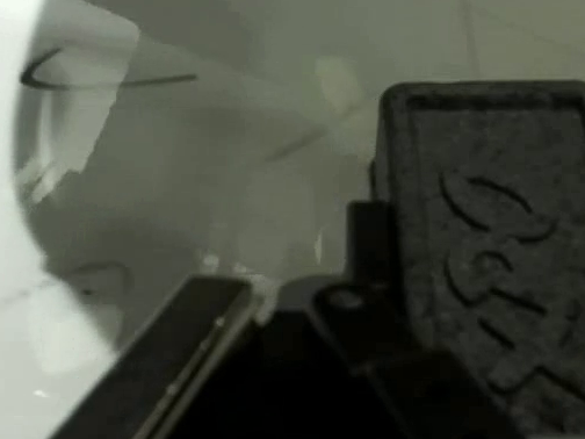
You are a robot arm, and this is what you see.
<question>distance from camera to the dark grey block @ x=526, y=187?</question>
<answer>approximately 15.6 cm</answer>
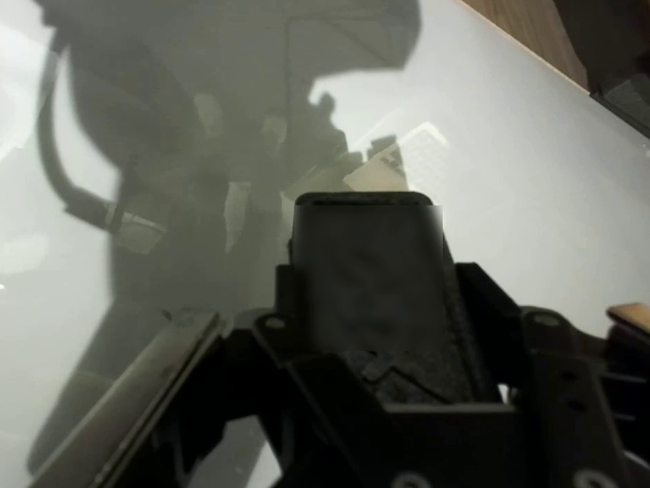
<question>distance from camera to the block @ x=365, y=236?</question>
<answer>approximately 16.1 cm</answer>
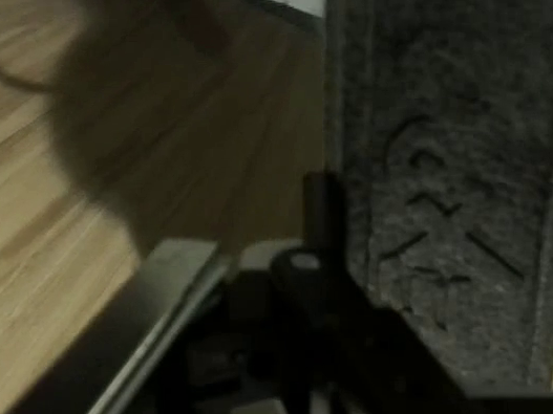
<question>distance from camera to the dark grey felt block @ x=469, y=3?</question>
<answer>approximately 14.2 cm</answer>
